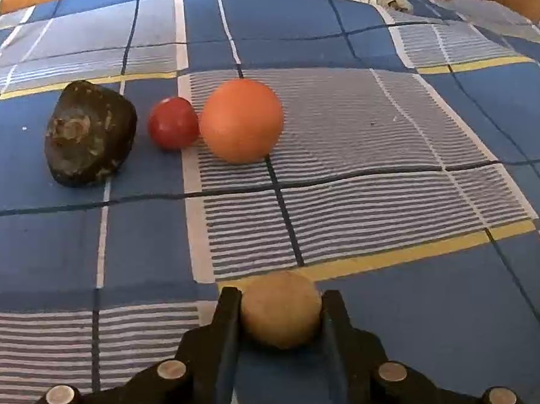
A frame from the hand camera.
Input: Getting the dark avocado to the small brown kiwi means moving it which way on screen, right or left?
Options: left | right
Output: right
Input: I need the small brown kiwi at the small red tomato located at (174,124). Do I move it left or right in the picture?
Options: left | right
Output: left
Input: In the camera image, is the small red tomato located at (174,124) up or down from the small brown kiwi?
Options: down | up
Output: up
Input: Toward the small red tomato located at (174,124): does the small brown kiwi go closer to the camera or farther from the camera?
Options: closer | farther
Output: farther
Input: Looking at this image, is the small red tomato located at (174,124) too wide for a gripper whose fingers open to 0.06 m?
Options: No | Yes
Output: No
